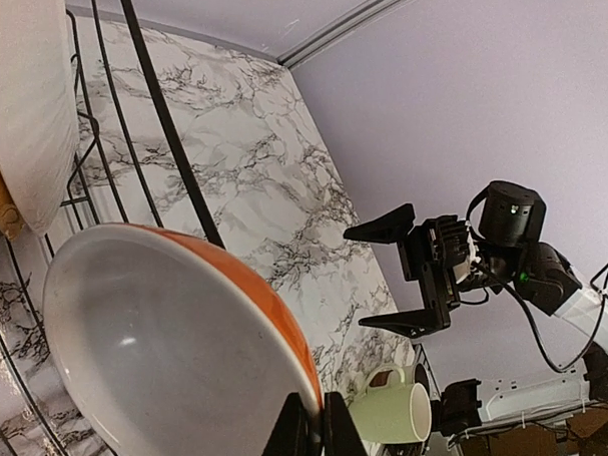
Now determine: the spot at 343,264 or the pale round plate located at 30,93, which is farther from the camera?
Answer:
It would be the spot at 343,264.
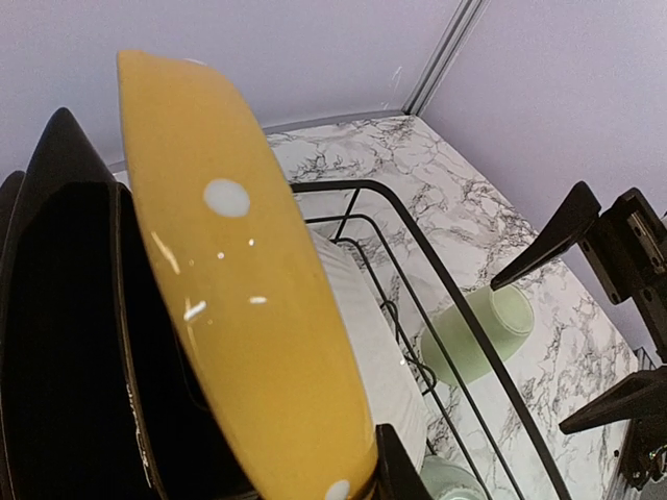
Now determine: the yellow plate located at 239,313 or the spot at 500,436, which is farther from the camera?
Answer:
It would be the spot at 500,436.
